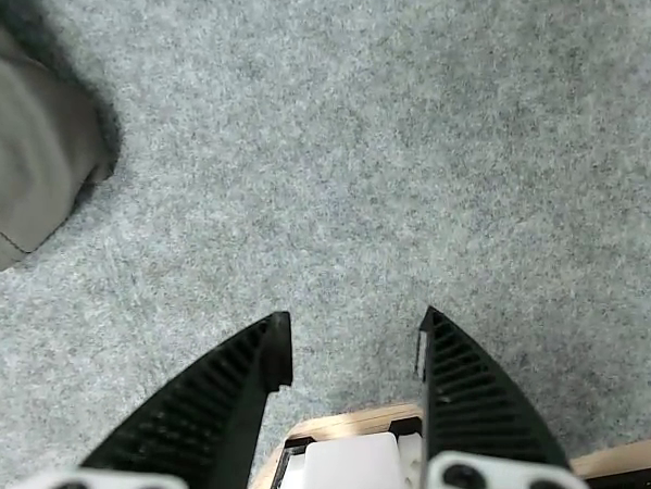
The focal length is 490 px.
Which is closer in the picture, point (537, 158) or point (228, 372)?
point (228, 372)

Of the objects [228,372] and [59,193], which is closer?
[228,372]

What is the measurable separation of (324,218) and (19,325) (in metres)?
0.17

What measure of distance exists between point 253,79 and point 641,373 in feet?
0.73

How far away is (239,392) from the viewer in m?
0.10

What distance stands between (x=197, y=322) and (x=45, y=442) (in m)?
0.12

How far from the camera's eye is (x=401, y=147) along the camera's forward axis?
0.22 metres

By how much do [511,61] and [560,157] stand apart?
1.81 inches

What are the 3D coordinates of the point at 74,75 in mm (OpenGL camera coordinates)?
(-115, 77, -223)

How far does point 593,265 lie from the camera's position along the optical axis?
0.23 m

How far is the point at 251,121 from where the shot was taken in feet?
0.73

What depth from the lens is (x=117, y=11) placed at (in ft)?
0.72

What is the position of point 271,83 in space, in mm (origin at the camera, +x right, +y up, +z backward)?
(-24, 72, -220)

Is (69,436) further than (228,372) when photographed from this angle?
Yes

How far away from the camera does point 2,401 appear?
26.7cm

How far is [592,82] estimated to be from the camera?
0.21 m

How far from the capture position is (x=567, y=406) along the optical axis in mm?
237
